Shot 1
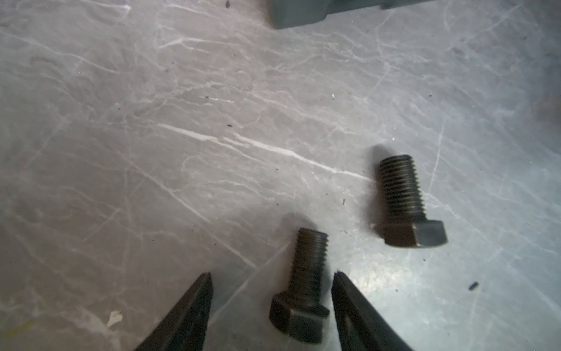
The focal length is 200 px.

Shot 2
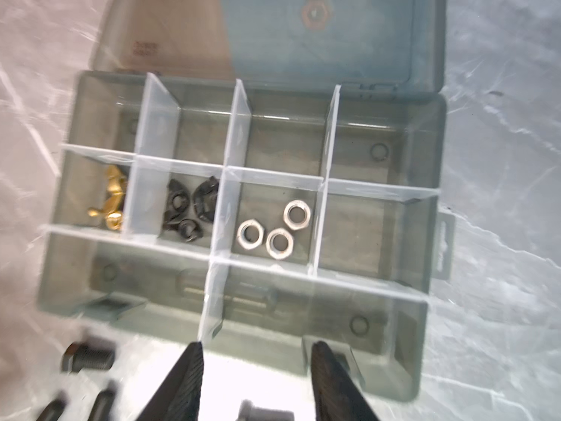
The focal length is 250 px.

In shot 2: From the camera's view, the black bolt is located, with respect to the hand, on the left.
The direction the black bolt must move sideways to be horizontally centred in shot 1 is left.
